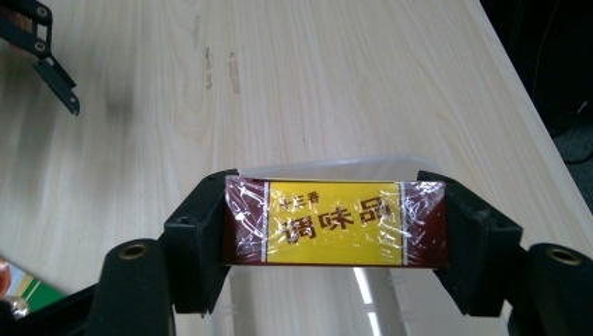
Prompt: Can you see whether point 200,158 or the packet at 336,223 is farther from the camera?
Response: Point 200,158.

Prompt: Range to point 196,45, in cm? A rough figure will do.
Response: 30 cm.

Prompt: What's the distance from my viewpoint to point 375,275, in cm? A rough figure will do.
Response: 24 cm.

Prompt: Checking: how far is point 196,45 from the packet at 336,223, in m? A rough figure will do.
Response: 0.28 m.

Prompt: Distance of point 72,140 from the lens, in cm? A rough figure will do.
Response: 25 cm.

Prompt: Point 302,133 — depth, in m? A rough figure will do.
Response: 0.28 m.

